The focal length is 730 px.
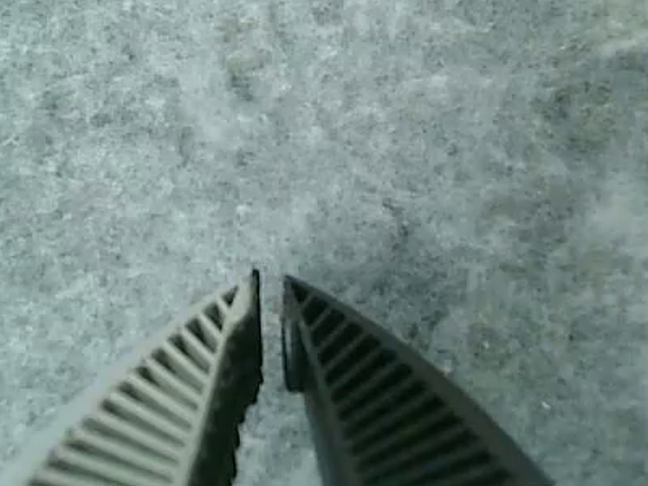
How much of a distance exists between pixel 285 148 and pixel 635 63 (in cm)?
9.1

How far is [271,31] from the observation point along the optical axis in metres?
0.188

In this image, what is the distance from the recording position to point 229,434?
110 millimetres

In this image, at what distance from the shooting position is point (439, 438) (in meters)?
0.094

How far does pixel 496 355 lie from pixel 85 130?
118mm

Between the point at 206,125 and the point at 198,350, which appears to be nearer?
the point at 198,350

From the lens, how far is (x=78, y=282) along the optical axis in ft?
0.609

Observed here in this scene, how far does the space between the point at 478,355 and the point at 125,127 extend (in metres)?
0.106

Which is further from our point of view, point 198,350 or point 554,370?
point 554,370

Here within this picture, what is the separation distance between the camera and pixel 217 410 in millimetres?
105

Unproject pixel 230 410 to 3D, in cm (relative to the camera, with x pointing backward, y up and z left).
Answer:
(-11.2, -2.5, 1.4)

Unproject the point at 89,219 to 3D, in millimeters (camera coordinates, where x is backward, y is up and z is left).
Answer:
(-187, 6, 59)

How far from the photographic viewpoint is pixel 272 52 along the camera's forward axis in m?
0.188

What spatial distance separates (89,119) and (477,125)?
0.099 meters

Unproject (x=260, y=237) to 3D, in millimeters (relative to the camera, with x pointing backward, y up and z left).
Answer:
(-184, 1, 16)

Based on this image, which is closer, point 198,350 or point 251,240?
point 198,350

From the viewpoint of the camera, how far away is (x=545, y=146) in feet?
0.594

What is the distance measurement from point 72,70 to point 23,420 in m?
0.089

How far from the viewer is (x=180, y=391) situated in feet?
0.341

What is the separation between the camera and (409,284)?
0.181 meters

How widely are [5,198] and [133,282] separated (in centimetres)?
4.0
